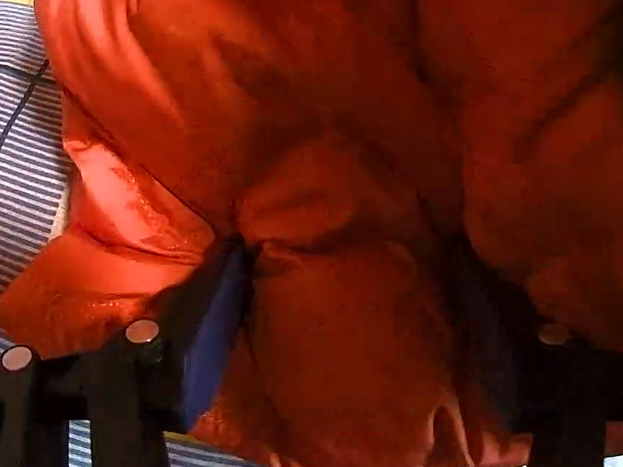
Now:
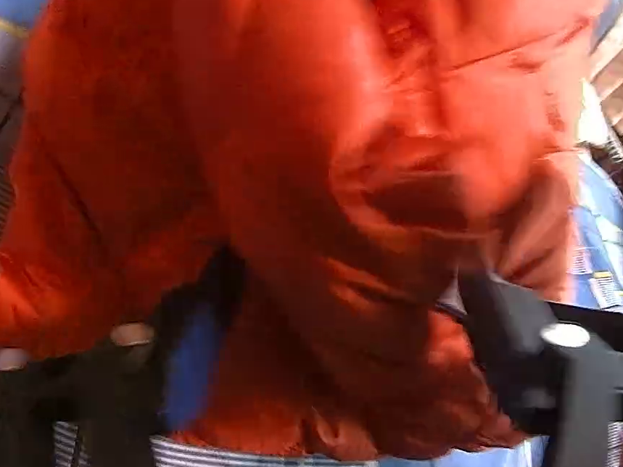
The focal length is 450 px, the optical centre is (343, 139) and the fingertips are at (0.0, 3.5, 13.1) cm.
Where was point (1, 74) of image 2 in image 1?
[21, 50]
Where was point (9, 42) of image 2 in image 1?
[28, 15]
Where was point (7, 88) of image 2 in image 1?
[29, 63]
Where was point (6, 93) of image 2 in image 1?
[28, 70]
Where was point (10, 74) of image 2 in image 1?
[31, 47]
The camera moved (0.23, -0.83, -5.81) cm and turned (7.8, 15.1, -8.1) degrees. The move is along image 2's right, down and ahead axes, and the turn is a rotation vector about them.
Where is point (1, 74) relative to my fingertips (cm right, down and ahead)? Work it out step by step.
Same point in image 1: (21, 50)
Lens distortion: large, but it mostly cancels out here
Corrected for the turn = (21, 50) rotated by (-7.8, -15.1, 8.1) degrees = (-174, 33)
Parallax in x = -174 - 1 = -175 px
Pixels from centre = -174 - 343 = -517 px
Depth = (focal length * move right - pixels from centre * move ahead) / parallax = (450 * 0.23 - (-517) * (-5.81)) / (-175) = (103.5 - 3003.77) / (-175) = -2900.27 / (-175) = 16.6 cm
Right of the camera ~ -16.2 cm
Down from the camera ~ -3.1 cm
From the fingertips = (right, down, depth) - fingertips = (-16.2, -3.1, 16.6) - (0.0, 3.5, 13.1) = (-16.2, -6.6, 3.5) cm
If I closed now, would that point be between the fingertips? no
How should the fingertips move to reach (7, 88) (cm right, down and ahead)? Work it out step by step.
Same point in image 1: (29, 63)
Lens distortion: large, but it mostly cancels out here
Corrected for the turn = (29, 63) rotated by (-7.8, -15.1, 8.1) degrees = (-166, 50)
Parallax in x = -166 - 7 = -173 px
Pixels from centre = -166 - 343 = -509 px
Depth = (focal length * move right - pixels from centre * move ahead) / parallax = (450 * 0.23 - (-509) * (-5.81)) / (-173) = (103.5 - 2957.29) / (-173) = -2853.79 / (-173) = 16.5 cm
Right of the camera ~ -15.6 cm
Down from the camera ~ -2.4 cm
From the fingertips = (right, down, depth) - fingertips = (-15.6, -2.4, 16.5) - (0.0, 3.5, 13.1) = (-15.6, -5.9, 3.4) cm
If I closed now, would that point be between the fingertips? no
